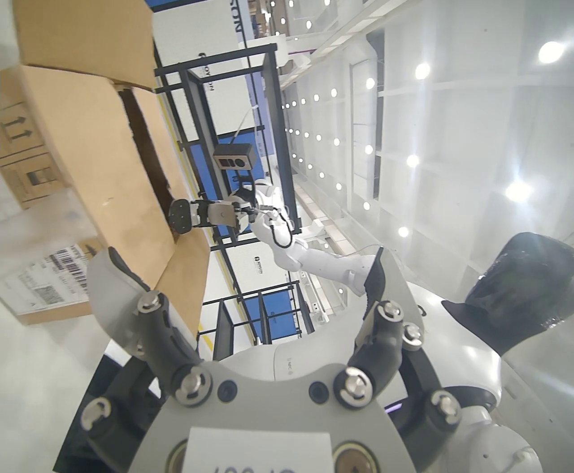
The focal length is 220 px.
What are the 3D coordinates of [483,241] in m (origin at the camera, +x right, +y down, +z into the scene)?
(2.582, 0.008, 2.513)

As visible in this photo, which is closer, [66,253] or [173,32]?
[66,253]

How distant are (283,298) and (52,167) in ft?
13.010

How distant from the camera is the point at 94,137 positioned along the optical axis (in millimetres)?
199

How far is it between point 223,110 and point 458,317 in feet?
10.197

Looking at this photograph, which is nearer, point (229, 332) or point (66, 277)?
point (66, 277)

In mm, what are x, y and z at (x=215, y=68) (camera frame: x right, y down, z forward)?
(-702, -2061, 2485)

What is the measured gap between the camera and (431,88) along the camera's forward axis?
265.6 centimetres

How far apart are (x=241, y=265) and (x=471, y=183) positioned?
139.29 inches

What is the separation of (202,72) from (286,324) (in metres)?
4.122

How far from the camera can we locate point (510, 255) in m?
0.436

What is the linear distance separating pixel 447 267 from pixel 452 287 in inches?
12.41

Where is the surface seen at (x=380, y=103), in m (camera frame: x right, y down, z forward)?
(1.906, -2.481, 3.760)

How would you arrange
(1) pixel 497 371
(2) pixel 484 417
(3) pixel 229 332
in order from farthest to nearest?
(3) pixel 229 332
(1) pixel 497 371
(2) pixel 484 417

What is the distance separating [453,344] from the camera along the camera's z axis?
374mm

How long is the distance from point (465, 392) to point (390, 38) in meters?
4.559

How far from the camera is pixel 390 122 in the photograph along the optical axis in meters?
3.533

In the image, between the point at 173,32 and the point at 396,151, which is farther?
the point at 396,151

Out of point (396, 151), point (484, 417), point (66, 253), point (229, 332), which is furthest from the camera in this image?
point (396, 151)

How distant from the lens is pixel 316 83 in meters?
5.260

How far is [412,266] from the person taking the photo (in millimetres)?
3941

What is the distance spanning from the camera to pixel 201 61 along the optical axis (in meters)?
0.737

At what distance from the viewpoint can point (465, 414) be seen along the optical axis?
32.2 cm
